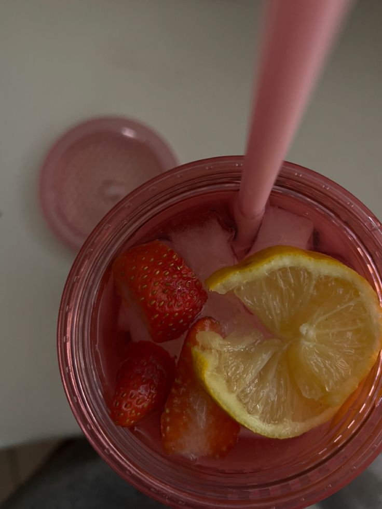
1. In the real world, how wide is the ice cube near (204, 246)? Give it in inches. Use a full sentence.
The ice cube near (204, 246) measures 0.7 in across.
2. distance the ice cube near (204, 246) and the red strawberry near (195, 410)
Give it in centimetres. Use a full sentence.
The segment joining the ice cube near (204, 246) and the red strawberry near (195, 410) has a length of 4.4 cm.
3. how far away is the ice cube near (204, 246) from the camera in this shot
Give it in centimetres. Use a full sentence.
In camera coordinates, the ice cube near (204, 246) has a depth of 22.1 cm.
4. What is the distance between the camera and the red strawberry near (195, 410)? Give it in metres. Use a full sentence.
The camera sees the red strawberry near (195, 410) at a depth of 0.207 m.
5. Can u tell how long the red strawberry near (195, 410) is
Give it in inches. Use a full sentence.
The span of the red strawberry near (195, 410) along its longest direction is 1.3 in.
